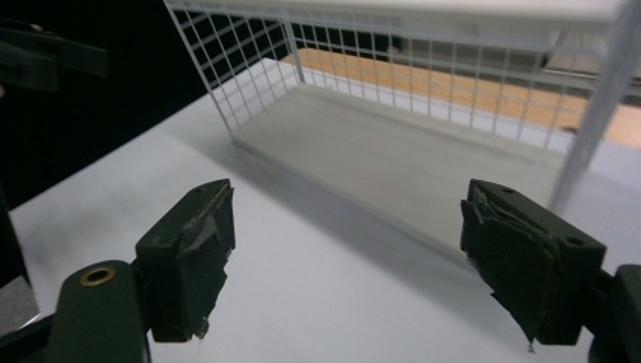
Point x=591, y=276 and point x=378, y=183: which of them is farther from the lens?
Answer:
The more distant is point x=378, y=183.
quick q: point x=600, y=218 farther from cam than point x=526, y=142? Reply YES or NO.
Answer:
NO
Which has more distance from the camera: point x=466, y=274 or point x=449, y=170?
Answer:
Farther: point x=449, y=170
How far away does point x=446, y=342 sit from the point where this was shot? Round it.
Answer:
I'd estimate 0.24 metres.
